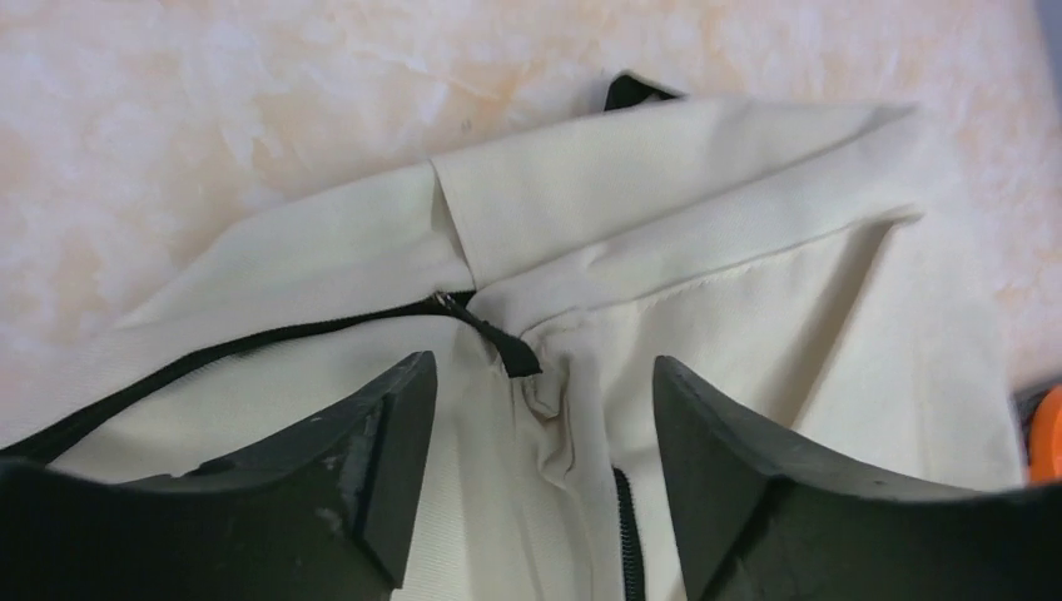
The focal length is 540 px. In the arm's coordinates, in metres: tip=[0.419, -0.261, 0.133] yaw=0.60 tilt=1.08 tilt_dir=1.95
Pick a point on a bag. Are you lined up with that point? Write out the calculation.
Bag: at (720, 232)
Where the gripper would land, going straight down: (500, 374)
Gap right in the picture ~ 0.076 m
Gap up in the picture ~ 0.052 m
Picture right, in the arm's axes = (cos(yaw), sin(yaw)) = (cos(0.60), sin(0.60)) = (0.825, 0.565)
Picture up, in the arm's axes = (-sin(yaw), cos(yaw)) = (-0.565, 0.825)
Move = gap right * picture right + gap up * picture up = 0.076 * (0.825, 0.565) + 0.052 * (-0.565, 0.825) = (0.033, 0.086) m
Target = tip + move = (0.419, -0.261) + (0.033, 0.086) = (0.452, -0.175) m
Distance to move = sqrt(0.033**2 + 0.086**2) = 0.092 m
Lined up (within 0.02 m)? 0.092 >= 0.02, so no
